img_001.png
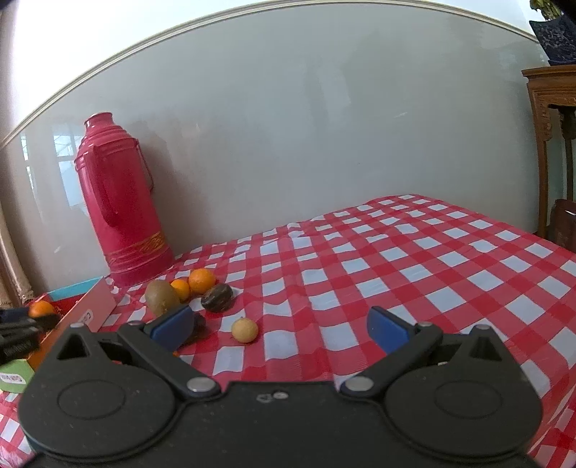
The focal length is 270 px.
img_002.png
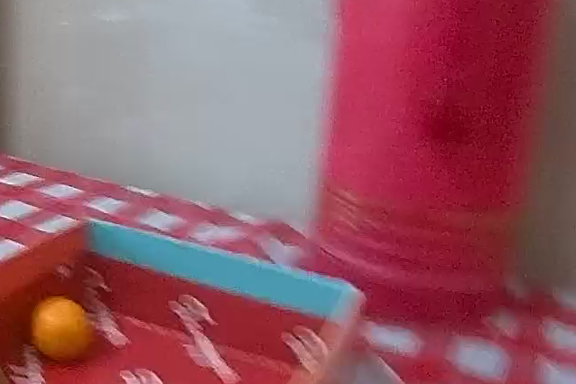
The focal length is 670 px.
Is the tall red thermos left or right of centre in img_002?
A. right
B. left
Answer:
A. right
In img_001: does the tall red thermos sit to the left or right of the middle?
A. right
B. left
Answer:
B. left
